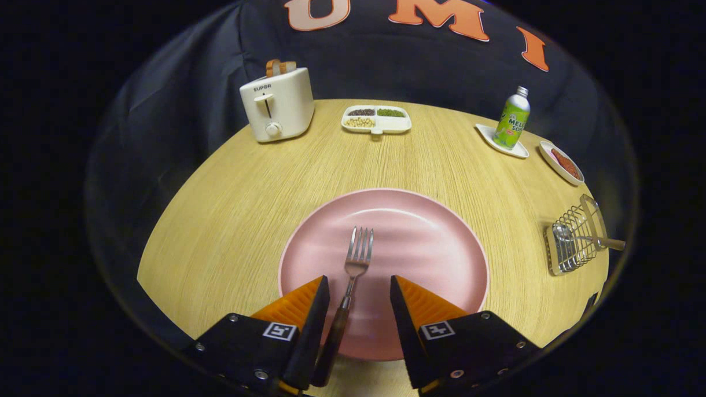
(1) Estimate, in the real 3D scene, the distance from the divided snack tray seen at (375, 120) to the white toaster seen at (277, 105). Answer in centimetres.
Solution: 22.5 centimetres.
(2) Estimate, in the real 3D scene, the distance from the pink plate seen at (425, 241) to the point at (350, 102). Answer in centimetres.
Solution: 57.2 centimetres.
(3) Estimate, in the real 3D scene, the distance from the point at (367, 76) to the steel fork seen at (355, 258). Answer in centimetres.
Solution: 73.1 centimetres.
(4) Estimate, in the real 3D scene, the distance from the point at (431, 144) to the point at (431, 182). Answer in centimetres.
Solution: 13.6 centimetres.
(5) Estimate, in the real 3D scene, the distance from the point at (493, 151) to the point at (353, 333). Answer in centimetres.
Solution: 47.2 centimetres.
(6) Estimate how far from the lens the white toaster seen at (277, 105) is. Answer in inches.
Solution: 12.5 inches.
